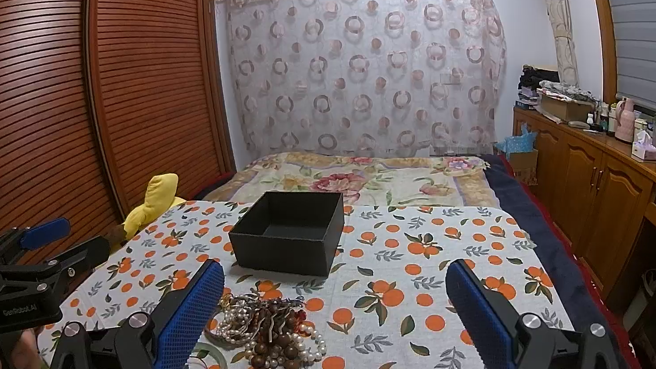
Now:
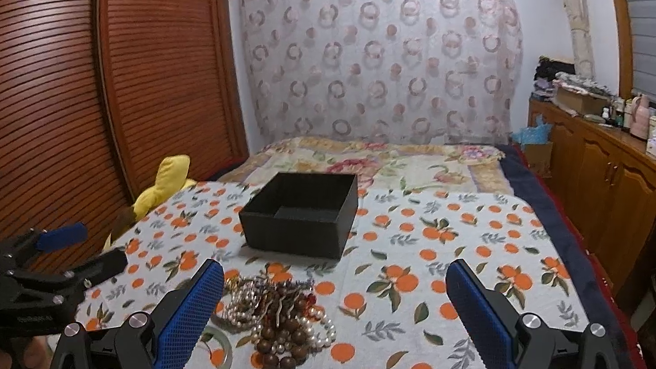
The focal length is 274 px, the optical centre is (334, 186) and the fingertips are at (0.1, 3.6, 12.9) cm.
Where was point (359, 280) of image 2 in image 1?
[347, 296]
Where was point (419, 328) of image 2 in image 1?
[406, 340]
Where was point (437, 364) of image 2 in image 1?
out of view
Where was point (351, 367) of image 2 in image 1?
out of view
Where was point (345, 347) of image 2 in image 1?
[335, 359]
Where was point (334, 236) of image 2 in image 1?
[322, 254]
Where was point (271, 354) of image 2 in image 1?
[265, 368]
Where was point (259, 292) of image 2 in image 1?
[251, 310]
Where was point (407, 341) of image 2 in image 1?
[395, 353]
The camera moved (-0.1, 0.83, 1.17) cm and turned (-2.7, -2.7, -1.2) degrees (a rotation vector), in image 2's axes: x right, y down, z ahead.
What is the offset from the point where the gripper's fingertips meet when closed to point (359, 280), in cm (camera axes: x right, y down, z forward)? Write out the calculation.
In image 1: (347, 296)
Lens distortion: small
Corrected for the turn = (347, 296) rotated by (2.7, 2.7, 1.2) degrees = (357, 282)
Disparity in x = 357 - 359 = -2 px, too small to triangulate
Depth by eye ~ 28.7 cm
Right of the camera ~ 2.7 cm
Down from the camera ~ 10.3 cm
From the fingertips = (right, down, depth) - fingertips = (2.7, 10.3, 28.7) - (0.1, 3.6, 12.9) = (2.6, 6.7, 15.8) cm
Between the fingers? no
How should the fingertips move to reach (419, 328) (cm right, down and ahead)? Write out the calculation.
In image 1: (406, 340)
Lens distortion: too large to triangulate
Depth by eye ~ 22.1 cm
Right of the camera ~ 7.9 cm
Down from the camera ~ 13.1 cm
From the fingertips = (right, down, depth) - fingertips = (7.9, 13.1, 22.1) - (0.1, 3.6, 12.9) = (7.8, 9.5, 9.2) cm
Between the fingers? no
